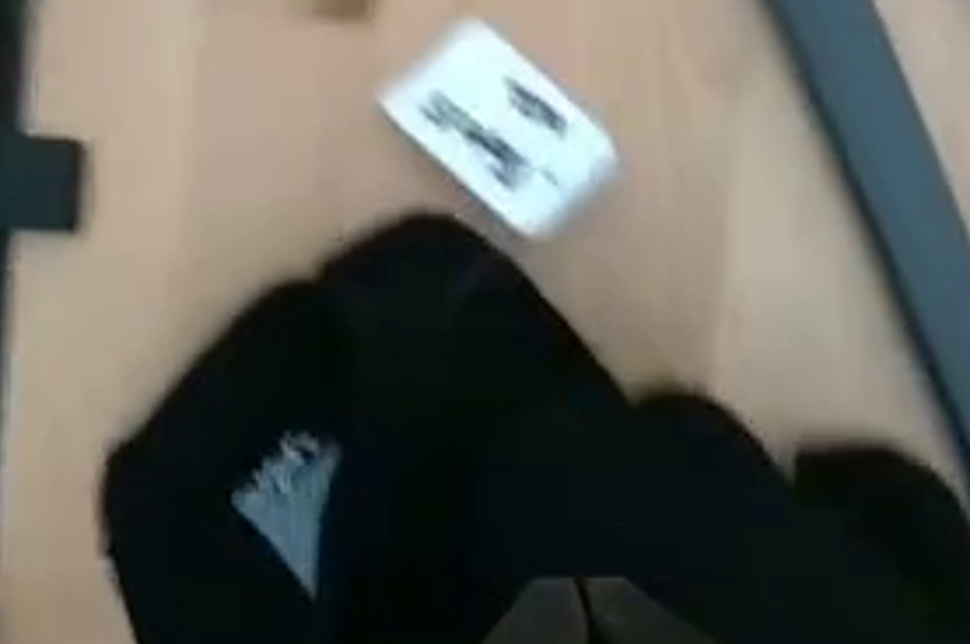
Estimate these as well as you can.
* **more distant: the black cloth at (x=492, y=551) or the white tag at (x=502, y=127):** The white tag.
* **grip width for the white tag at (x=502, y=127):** 3.3 cm.
